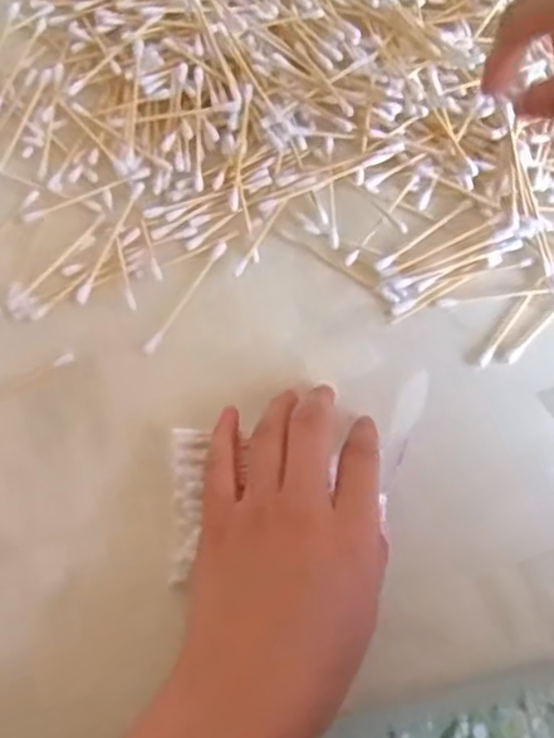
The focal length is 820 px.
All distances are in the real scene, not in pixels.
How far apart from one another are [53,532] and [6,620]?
0.039 meters

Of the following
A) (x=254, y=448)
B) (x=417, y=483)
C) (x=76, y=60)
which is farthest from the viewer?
(x=76, y=60)

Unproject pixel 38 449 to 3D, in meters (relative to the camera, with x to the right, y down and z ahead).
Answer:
(-0.109, 0.036, 0.382)

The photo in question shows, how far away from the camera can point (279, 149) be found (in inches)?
16.36

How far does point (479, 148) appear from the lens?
16.28 inches

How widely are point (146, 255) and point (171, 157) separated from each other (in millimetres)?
53

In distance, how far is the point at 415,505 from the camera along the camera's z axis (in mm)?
384

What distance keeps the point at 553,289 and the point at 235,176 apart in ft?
0.552

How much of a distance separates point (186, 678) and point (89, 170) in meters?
0.244

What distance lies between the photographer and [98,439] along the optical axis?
0.384 metres

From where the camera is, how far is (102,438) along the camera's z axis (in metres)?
0.384

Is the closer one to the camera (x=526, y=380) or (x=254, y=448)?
(x=254, y=448)

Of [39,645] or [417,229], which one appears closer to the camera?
[39,645]

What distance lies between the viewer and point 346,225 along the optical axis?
16.03 inches

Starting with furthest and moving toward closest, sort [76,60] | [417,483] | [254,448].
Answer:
[76,60]
[417,483]
[254,448]

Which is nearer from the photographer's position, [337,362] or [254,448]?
[254,448]

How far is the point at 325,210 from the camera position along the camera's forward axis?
41.0cm

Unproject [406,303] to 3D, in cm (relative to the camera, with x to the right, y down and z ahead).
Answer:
(6.3, -3.3, 39.9)

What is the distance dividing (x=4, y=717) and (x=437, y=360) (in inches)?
9.42

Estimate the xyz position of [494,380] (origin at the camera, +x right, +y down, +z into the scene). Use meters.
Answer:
(0.104, 0.005, 0.395)

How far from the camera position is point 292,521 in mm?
321

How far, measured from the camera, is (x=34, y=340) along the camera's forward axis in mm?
390

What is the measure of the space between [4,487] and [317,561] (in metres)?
0.152
